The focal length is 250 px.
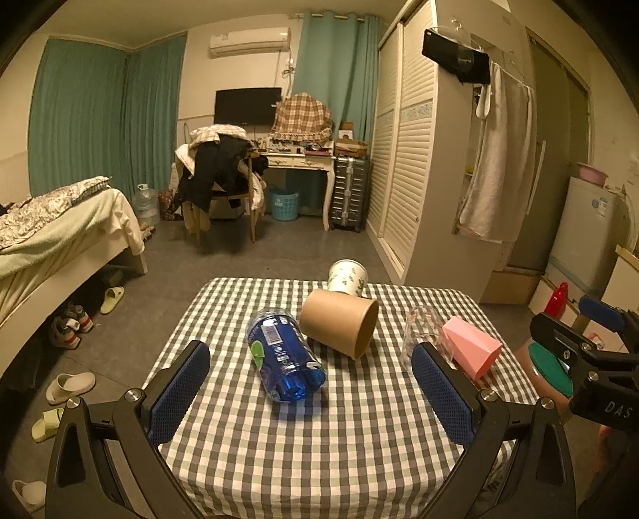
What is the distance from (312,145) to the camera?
2032mm

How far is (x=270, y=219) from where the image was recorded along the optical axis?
2.466 metres

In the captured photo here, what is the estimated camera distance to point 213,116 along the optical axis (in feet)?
7.133

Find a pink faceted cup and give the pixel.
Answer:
[471, 353]

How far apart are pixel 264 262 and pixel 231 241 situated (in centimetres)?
46.7

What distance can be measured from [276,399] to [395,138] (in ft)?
6.172

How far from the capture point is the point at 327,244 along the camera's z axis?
2003 millimetres

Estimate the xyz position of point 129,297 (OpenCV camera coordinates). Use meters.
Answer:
(-1.063, 0.139, 1.153)

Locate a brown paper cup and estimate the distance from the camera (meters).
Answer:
[340, 327], 0.297 meters

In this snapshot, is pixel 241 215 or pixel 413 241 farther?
pixel 241 215

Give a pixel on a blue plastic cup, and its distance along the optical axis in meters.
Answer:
(286,353), 0.249 meters

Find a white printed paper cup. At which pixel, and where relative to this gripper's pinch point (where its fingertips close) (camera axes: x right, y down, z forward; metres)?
[346, 278], offset (0.060, -0.027, 0.270)

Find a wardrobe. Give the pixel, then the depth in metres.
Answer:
[415,160], 1.265 metres

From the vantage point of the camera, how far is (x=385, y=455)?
19.8 cm

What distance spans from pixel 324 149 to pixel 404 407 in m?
2.170

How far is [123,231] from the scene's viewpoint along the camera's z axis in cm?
110.3

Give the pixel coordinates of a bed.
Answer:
[52, 240]

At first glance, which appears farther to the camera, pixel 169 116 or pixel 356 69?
pixel 169 116

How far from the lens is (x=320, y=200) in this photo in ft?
8.171

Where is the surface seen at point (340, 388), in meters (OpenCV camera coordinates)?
(0.037, 0.143, 0.282)

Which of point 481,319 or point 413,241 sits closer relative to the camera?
point 481,319

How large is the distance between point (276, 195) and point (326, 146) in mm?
699

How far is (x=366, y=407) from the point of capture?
0.257 m
